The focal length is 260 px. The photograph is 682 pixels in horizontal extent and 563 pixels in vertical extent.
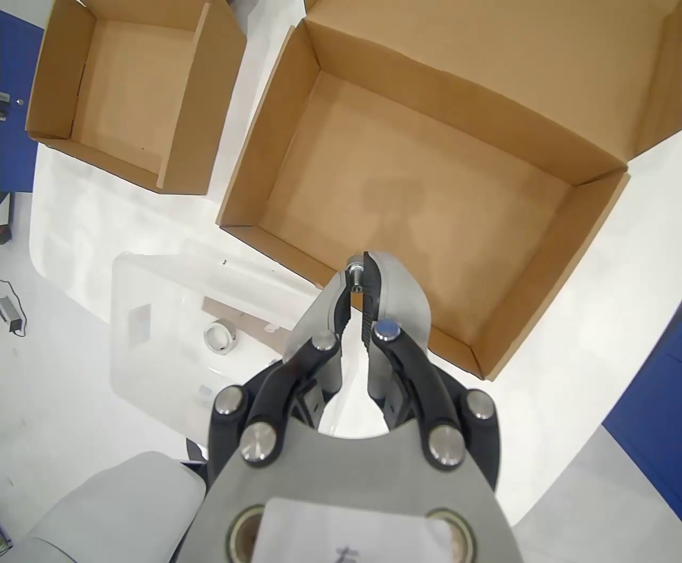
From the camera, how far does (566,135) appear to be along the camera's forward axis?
0.20 metres

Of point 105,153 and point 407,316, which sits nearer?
point 407,316

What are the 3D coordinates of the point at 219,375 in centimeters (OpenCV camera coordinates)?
(-20.2, 16.6, 38.2)

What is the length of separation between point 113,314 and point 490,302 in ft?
1.44

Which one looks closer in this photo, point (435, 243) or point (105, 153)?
point (435, 243)

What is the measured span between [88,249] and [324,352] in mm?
564

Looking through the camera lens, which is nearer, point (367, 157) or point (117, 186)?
point (367, 157)

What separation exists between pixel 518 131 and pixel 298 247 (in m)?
0.25

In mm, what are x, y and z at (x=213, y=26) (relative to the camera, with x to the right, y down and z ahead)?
(-149, -258, 255)

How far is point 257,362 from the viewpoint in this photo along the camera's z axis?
1.192 feet

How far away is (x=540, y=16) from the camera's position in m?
0.20

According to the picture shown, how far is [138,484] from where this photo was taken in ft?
1.13

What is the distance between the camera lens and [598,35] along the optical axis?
0.658 ft

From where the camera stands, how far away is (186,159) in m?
0.29

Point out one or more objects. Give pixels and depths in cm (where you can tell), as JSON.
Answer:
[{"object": "small metal bolt", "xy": [355, 268], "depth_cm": 12.7}, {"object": "ring", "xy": [219, 337]}, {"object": "clear tray", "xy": [128, 299]}]

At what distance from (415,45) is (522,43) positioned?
0.291 feet

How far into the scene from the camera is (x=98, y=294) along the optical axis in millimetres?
419

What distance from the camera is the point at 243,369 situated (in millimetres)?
371
